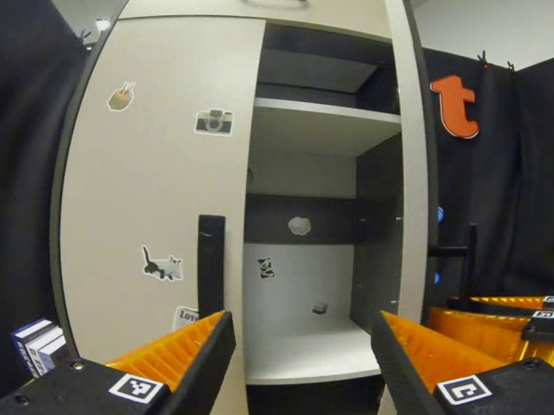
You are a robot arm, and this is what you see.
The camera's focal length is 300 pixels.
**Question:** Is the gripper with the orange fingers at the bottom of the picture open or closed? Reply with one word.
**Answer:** Open

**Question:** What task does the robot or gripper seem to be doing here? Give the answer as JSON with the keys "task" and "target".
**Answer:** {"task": "approaching, perhaps to open or close a door", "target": "cabinet"}

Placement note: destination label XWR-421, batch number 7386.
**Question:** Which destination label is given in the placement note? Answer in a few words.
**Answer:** XWR-421

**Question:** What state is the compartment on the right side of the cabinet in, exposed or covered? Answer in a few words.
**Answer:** Exposed, with its shelves visible

**Question:** Calculate the distance from the spot at pixel (264, 201) to the black vertical handle near (211, 263). Use mm.
**Answer:** 379

